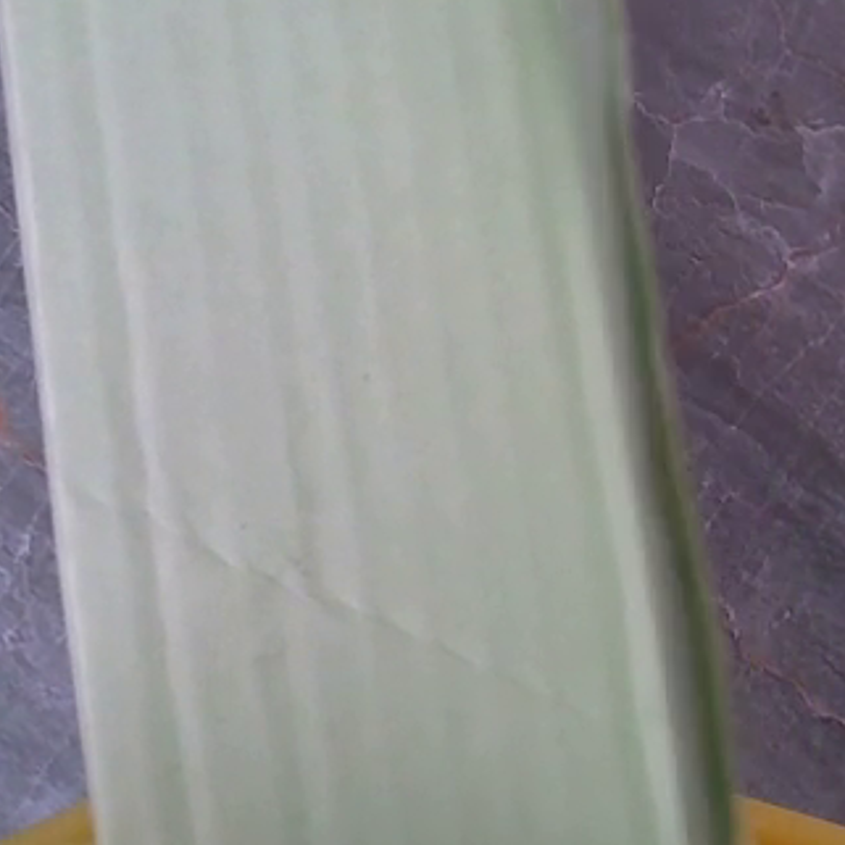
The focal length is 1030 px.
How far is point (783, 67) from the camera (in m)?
0.19
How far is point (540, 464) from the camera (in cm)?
6.1
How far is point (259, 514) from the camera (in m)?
0.06
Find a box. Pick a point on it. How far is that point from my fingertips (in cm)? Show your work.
Where the fingertips would meet: pixel (470, 839), depth ≈ 9.3 cm
Box: pixel (351, 485), depth ≈ 6.1 cm
Ahead = object depth - fingertip depth = 6.1 - 9.3 = -3.2 cm
Right of the fingertips ≈ -0.7 cm
Down from the fingertips ≈ -3.3 cm
Straight-line distance = √(ahead² + right² + down²) = √((-3.2)² + (-0.7)² + (-3.3)²) = 4.6 cm
